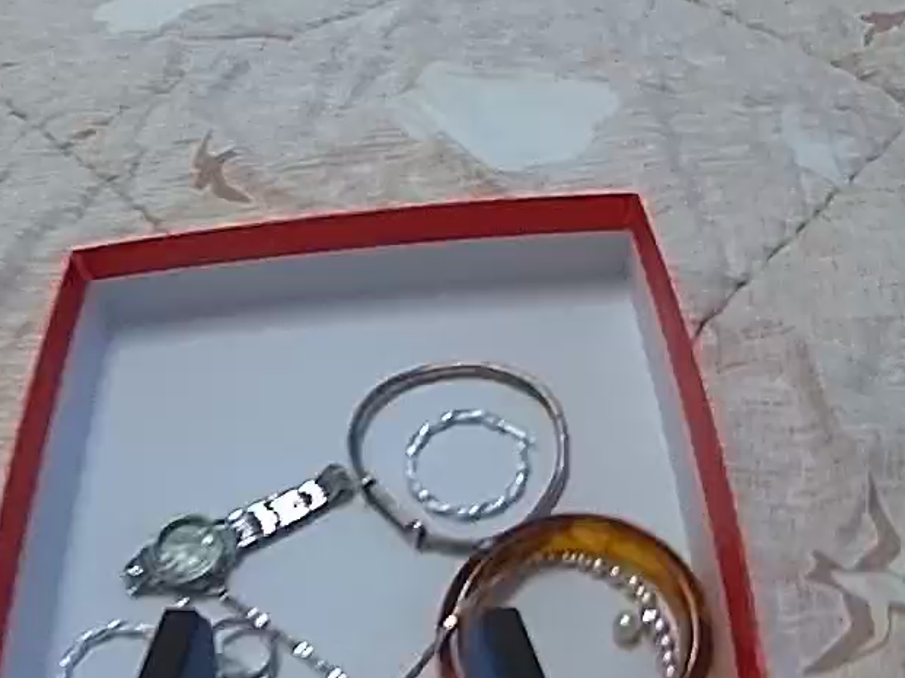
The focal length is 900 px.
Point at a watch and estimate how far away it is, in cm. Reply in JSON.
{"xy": [194, 551], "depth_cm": 27.5}
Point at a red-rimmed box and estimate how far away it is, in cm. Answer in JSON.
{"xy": [203, 373], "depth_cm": 31.9}
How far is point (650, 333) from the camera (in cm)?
28.6
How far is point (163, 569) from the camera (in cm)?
27.3
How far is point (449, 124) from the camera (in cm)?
37.8
